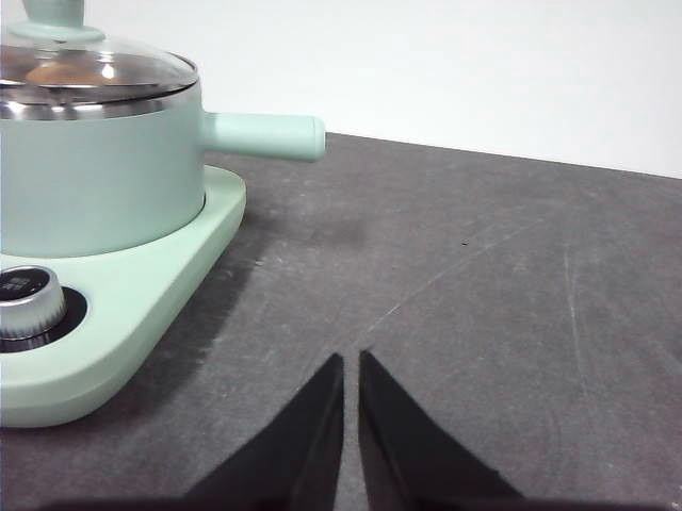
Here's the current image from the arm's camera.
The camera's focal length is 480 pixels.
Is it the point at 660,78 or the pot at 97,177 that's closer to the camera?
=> It's the pot at 97,177.
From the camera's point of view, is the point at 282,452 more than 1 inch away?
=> yes
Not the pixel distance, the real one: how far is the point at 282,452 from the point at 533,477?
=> They're about 9 inches apart.
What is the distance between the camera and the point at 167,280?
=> Around 11 inches.
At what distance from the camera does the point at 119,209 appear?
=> It's 11 inches away.
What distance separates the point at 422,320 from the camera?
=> About 14 inches from the camera.
